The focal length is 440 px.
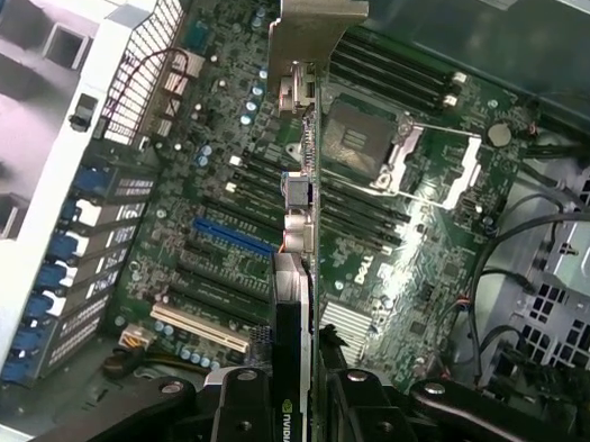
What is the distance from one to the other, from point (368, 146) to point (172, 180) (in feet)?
0.556

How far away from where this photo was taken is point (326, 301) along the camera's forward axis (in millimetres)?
387

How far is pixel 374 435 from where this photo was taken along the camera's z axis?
86 mm

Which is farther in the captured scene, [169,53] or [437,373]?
[437,373]

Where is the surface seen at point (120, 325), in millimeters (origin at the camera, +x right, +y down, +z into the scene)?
(-151, 91, 378)

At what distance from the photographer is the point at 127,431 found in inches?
3.52

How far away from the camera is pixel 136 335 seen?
359mm

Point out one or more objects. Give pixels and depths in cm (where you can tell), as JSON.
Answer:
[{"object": "gpu", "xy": [302, 190]}, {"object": "motherboard", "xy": [218, 190], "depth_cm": 37.5}]

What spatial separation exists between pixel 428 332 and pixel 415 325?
0.046 feet

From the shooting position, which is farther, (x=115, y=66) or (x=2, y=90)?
(x=2, y=90)

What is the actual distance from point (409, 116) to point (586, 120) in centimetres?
15.3

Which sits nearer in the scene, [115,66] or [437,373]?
[115,66]

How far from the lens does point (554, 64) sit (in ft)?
1.050

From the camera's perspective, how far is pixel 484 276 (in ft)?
1.330

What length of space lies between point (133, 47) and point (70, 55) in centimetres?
16.1

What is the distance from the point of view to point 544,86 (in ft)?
1.176

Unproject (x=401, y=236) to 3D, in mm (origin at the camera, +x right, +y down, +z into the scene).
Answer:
(92, 13, 386)

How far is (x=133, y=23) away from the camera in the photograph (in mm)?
223
